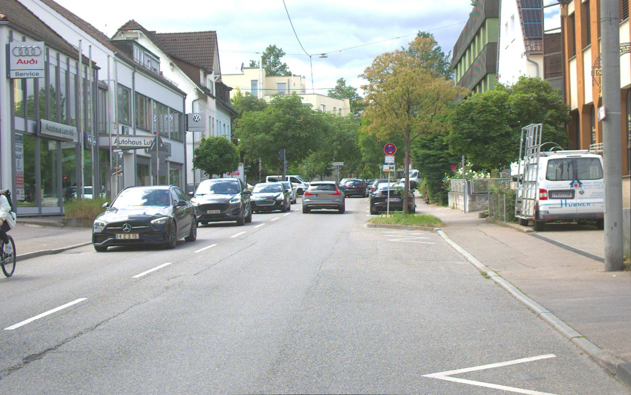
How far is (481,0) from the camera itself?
64803 mm

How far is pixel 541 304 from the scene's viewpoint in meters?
13.5

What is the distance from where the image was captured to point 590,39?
115 ft

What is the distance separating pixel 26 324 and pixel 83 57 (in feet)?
117

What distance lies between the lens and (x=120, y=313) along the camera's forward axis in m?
12.7

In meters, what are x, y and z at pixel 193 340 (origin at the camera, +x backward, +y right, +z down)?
(-10.56, -1.13, 1.36)

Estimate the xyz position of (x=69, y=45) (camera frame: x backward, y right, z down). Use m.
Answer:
(-43.74, -9.49, -5.71)

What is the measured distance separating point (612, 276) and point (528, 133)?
755 inches

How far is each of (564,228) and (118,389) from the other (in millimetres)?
22657

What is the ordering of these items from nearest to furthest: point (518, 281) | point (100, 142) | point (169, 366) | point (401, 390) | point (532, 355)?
point (401, 390) < point (169, 366) < point (532, 355) < point (518, 281) < point (100, 142)

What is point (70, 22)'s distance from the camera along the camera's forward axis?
53829mm

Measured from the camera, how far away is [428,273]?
18.4 m

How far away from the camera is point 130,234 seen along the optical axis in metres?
25.3

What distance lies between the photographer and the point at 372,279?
17214 millimetres

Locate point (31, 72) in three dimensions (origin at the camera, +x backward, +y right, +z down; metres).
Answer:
(-37.59, -9.42, -3.99)

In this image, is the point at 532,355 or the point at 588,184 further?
the point at 588,184

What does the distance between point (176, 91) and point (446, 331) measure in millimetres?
57727

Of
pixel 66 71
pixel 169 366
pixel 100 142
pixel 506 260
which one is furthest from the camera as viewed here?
pixel 100 142

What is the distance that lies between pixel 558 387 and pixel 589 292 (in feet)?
21.8

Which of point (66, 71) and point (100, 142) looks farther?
point (100, 142)

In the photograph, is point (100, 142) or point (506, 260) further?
point (100, 142)

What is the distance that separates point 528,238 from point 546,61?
2130 cm

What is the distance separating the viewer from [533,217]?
2904 cm
